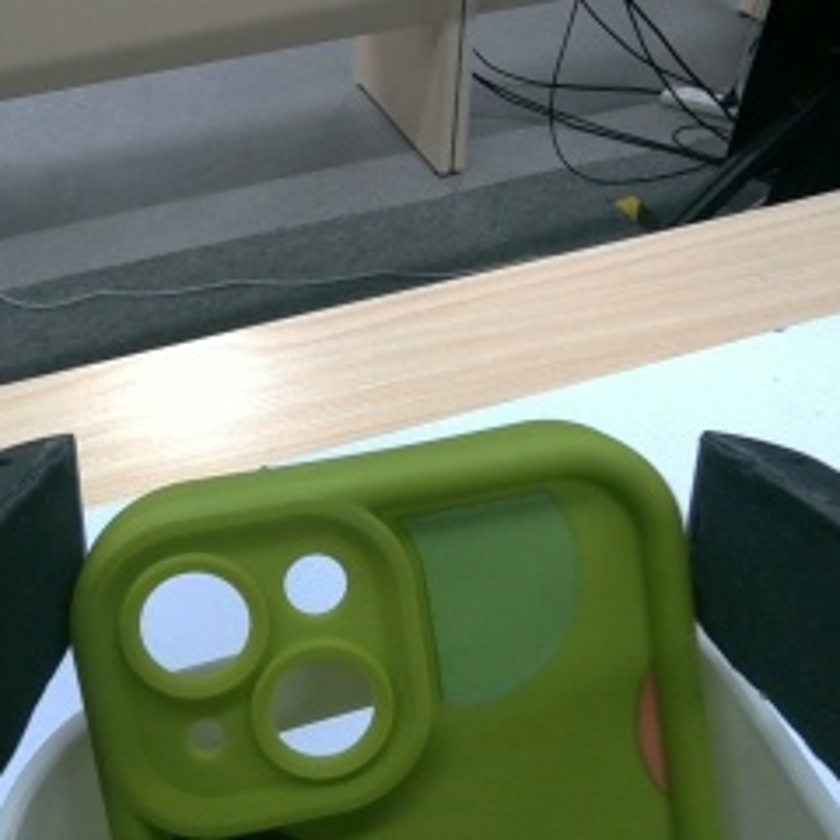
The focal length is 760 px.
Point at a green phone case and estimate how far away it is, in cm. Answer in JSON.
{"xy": [491, 628], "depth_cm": 9.4}
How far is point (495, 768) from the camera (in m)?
0.095
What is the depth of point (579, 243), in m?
1.454
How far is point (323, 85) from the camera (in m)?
2.048
